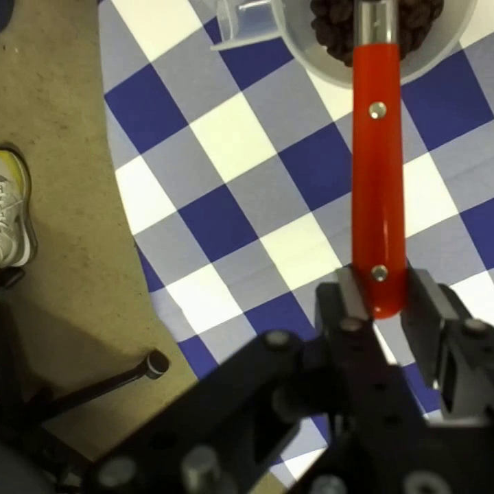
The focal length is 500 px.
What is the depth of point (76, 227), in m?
1.266
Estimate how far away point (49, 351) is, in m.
1.413
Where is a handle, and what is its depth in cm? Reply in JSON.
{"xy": [377, 158], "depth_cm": 16.3}
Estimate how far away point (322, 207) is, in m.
0.329
